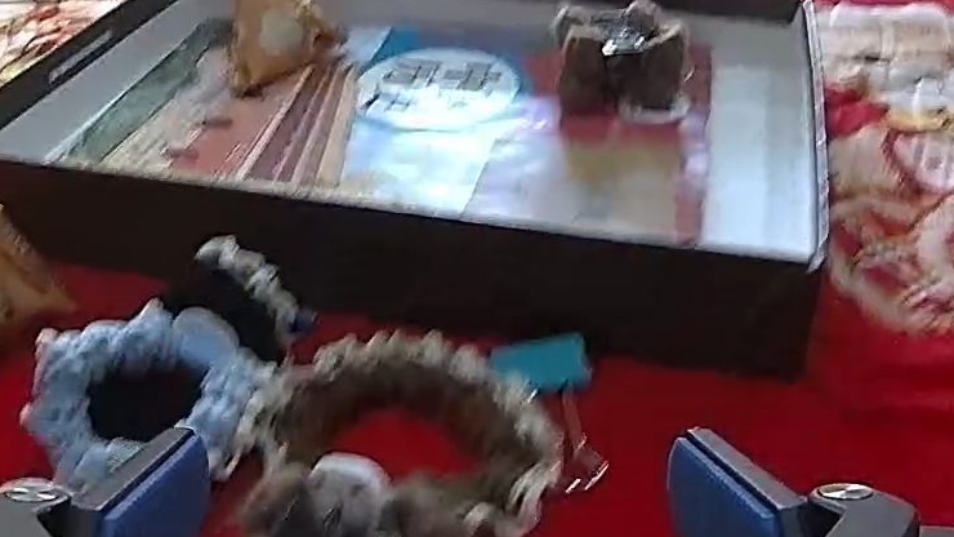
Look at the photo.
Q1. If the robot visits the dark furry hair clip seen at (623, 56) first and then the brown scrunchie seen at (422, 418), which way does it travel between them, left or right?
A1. left

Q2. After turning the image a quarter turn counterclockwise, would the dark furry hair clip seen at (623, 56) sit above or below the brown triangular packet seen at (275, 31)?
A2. above

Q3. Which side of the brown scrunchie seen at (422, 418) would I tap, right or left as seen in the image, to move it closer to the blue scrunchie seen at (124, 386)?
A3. right

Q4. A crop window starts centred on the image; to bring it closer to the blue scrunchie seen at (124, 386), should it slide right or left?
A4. left

